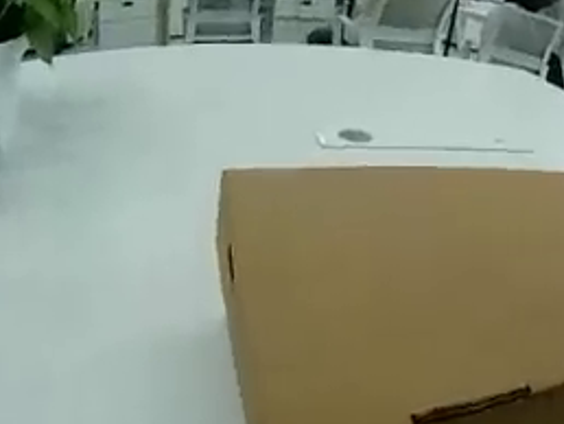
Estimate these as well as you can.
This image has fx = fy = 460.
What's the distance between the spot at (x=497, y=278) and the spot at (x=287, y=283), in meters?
0.081 m
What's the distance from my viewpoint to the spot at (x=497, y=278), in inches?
6.4 in
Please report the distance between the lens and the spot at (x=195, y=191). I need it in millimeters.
407 mm
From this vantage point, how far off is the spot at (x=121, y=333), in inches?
10.2 in
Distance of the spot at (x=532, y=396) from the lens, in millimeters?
116 mm
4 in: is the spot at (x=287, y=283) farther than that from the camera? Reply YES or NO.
YES
